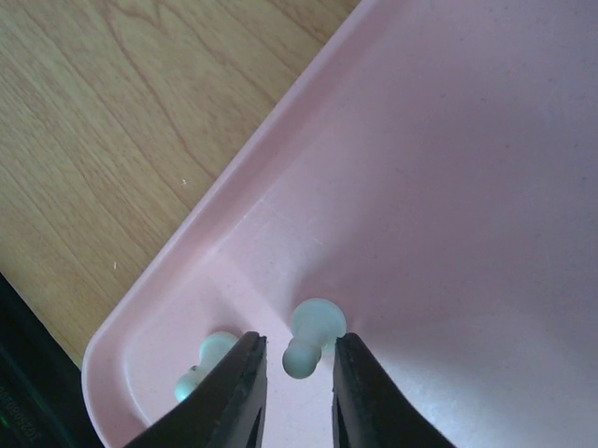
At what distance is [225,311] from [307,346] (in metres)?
0.04

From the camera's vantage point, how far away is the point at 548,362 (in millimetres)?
86

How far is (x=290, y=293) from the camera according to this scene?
106 millimetres

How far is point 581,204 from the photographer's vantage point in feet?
0.26

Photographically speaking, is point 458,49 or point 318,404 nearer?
point 458,49

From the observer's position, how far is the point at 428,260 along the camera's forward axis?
0.09 meters

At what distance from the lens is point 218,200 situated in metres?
0.10

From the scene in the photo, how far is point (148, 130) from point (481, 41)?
96 mm

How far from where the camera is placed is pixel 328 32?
0.09 m

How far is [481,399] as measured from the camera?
0.09 meters

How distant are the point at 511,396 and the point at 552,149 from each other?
2.37 inches

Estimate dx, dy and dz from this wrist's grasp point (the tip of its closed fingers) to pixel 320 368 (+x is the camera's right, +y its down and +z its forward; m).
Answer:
(0.005, 0.009, 0.012)

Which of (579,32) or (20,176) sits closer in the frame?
(579,32)

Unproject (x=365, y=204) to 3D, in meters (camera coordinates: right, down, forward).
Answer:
(0.017, -0.005, 0.094)

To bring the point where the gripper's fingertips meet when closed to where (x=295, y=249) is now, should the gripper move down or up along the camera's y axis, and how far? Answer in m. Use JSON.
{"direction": "up", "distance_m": 0.026}

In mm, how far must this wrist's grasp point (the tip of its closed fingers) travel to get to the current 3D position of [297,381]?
21

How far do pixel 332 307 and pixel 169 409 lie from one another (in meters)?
0.08

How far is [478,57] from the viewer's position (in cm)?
7.9

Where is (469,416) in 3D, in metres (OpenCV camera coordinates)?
(0.045, 0.051, 0.095)

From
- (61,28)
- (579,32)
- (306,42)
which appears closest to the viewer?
(579,32)

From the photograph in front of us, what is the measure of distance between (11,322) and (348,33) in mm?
184

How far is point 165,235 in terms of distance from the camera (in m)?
0.12

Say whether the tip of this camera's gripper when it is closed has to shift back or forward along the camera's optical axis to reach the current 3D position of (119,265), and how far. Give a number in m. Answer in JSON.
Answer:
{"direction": "forward", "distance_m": 0.035}

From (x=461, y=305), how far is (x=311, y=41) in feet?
0.25

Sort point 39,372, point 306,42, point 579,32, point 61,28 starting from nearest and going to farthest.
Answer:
point 579,32 < point 306,42 < point 61,28 < point 39,372

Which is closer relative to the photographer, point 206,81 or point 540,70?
point 540,70

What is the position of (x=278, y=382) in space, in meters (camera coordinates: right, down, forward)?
(-0.006, 0.049, 0.113)
